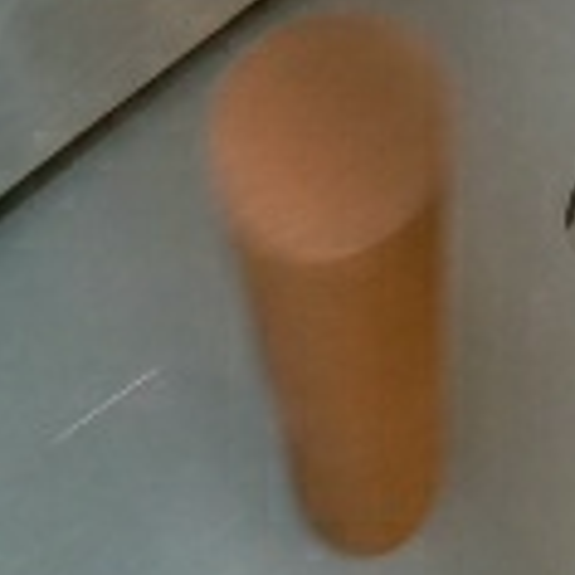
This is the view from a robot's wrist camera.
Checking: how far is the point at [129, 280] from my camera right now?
Approximately 242 millimeters.
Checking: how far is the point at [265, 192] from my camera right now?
Approximately 120 millimeters.
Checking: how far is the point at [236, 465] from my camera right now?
Approximately 212 millimeters.
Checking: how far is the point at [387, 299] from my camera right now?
Approximately 123 millimeters.
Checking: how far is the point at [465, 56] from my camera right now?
Approximately 262 millimeters.
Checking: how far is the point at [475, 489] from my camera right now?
Approximately 198 millimeters.
